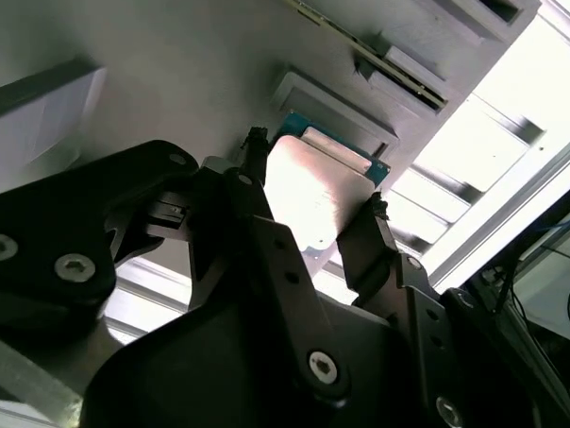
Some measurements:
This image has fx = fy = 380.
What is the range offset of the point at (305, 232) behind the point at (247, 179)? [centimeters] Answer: The point at (305, 232) sits deeper in the scene than the point at (247, 179), by 4.2 centimetres.
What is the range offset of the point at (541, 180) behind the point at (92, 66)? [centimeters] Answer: The point at (541, 180) sits deeper in the scene than the point at (92, 66), by 3.5 centimetres.
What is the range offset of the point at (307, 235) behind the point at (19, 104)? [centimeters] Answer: The point at (307, 235) sits deeper in the scene than the point at (19, 104), by 3.9 centimetres.
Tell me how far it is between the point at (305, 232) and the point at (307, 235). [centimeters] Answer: The segment joining the point at (305, 232) and the point at (307, 235) has a length of 0.2 centimetres.
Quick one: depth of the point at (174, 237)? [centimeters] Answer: Along the camera's viewing axis, the point at (174, 237) is 10.5 centimetres out.
